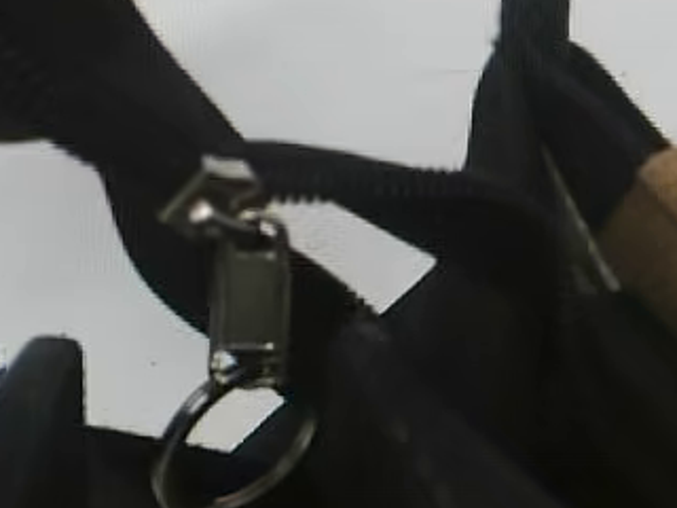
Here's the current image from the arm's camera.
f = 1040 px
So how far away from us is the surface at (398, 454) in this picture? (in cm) I'd say 9.2 centimeters.
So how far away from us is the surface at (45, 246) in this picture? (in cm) I'd say 36.3 centimeters.
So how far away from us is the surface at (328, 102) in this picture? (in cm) I'd say 37.7 centimeters.
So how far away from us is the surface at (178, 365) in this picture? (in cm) I'd say 33.7 centimeters.
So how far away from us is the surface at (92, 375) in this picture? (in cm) I'd say 34.0 centimeters.
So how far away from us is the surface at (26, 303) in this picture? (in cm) I'd say 35.4 centimeters.
